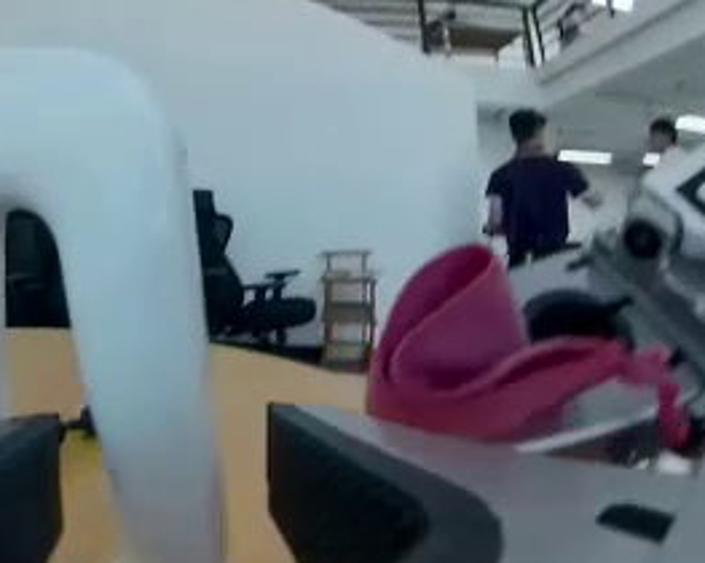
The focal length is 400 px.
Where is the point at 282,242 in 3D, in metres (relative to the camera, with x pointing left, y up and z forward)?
(0.486, 0.275, 2.938)

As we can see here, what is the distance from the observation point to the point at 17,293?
124.7cm

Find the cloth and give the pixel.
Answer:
[489,347]

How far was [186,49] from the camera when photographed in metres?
2.557

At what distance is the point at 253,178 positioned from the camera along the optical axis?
9.259ft

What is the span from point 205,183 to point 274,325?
3.815 feet

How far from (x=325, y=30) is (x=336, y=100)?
56.3 cm

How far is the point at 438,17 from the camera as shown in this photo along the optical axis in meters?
5.003

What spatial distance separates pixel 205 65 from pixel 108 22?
2.991 ft

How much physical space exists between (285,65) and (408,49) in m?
0.976

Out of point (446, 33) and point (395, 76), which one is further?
point (446, 33)

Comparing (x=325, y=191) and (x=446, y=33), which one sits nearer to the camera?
(x=325, y=191)

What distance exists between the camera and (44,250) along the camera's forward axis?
1.689 metres

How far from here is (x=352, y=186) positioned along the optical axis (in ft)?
9.878

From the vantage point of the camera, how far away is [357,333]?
291.1cm

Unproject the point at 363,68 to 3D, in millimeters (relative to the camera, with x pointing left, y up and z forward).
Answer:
(-173, 1564, 2921)

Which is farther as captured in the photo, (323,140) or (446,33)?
(446,33)

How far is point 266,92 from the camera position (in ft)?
9.060
